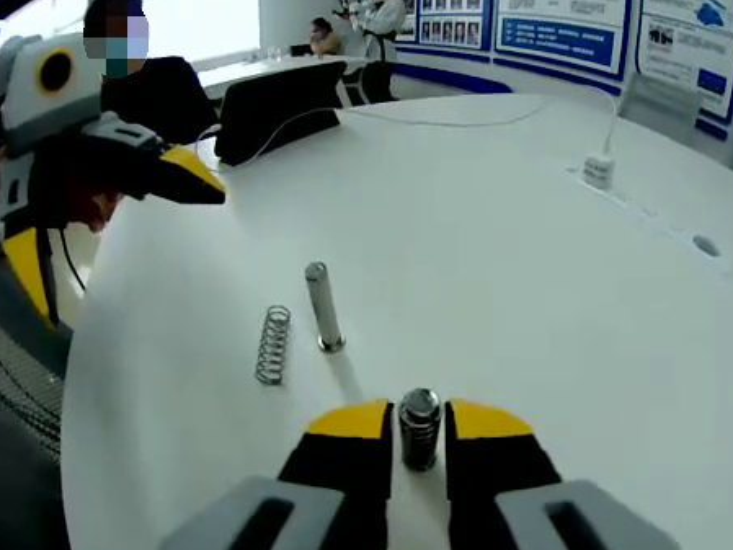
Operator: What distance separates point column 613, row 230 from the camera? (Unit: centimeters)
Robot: roughly 27.4 centimeters
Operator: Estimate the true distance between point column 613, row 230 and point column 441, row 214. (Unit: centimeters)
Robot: roughly 17.7 centimeters
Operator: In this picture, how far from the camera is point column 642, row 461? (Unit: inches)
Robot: roughly 4.6 inches
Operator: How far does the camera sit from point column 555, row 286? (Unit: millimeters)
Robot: roughly 227 millimeters
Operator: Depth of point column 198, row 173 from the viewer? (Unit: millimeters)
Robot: roughly 160 millimeters
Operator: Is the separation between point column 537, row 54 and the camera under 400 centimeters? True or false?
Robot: true
